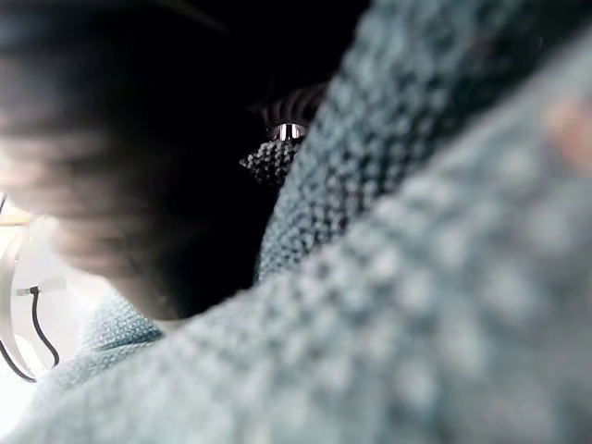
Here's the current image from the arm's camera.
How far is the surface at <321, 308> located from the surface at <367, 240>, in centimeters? approx. 1.1 cm
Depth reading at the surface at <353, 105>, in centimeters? approx. 3.9 cm
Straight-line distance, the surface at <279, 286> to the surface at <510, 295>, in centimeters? approx. 2.5 cm
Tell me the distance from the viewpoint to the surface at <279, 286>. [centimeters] approx. 3.9 cm
